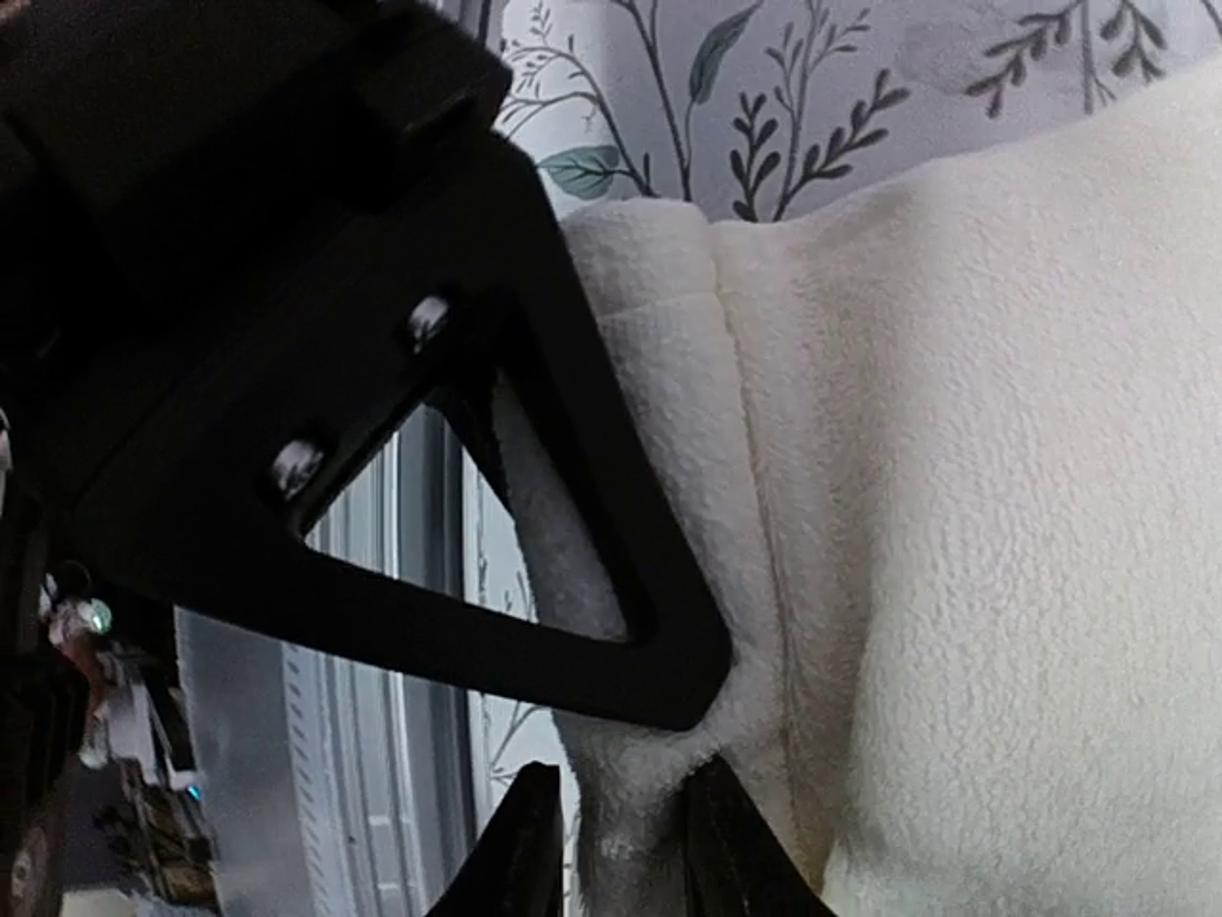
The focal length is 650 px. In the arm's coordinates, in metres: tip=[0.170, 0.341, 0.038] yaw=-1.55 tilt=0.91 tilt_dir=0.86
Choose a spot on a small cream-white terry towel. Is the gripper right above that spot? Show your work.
Small cream-white terry towel: pixel (927, 402)
Going straight down, the gripper lands at: (622, 787)
Offset right in the image ≈ 0.044 m
Offset up in the image ≈ 0.056 m
Image right, in the arm's axes = (cos(yaw), sin(yaw)) = (cos(-1.55), sin(-1.55)) = (0.021, -1.000)
Image up, in the arm's axes = (-sin(yaw), cos(yaw)) = (1.000, 0.021)
Move = offset right * image right + offset up * image up = 0.044 * (0.021, -1.000) + 0.056 * (1.000, 0.021) = (0.057, -0.043) m
New position = tip + move = (0.170, 0.341) + (0.057, -0.043) = (0.227, 0.298) m
Distance to move = sqrt(0.057^2 + (-0.043)^2) = 0.071 m
Lined up (within 0.02 m)? 0.071 >= 0.02, so no
